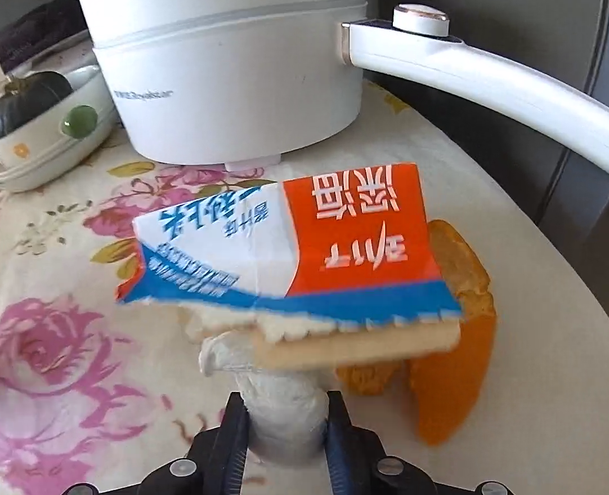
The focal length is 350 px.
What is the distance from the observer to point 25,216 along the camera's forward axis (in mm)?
253

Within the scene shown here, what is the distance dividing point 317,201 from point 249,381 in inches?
2.55

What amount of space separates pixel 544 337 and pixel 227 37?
238mm

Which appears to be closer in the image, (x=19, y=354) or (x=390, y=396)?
(x=390, y=396)

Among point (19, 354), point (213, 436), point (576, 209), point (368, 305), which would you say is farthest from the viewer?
point (576, 209)

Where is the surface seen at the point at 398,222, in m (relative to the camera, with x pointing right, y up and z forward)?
(0.032, 0.009, 0.116)

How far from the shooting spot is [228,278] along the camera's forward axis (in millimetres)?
116

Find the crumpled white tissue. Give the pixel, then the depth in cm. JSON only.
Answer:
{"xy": [278, 402], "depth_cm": 10.0}

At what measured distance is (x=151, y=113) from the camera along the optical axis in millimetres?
214

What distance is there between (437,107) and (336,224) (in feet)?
1.61

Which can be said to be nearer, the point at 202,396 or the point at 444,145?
the point at 202,396

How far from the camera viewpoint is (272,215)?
0.12m

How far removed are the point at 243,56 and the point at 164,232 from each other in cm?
12.6

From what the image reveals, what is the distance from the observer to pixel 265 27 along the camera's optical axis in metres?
0.17

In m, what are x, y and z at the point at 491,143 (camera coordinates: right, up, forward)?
(0.243, 0.147, 0.398)

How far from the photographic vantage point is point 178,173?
0.855ft

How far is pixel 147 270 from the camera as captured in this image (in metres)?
0.12

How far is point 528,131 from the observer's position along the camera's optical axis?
320 mm
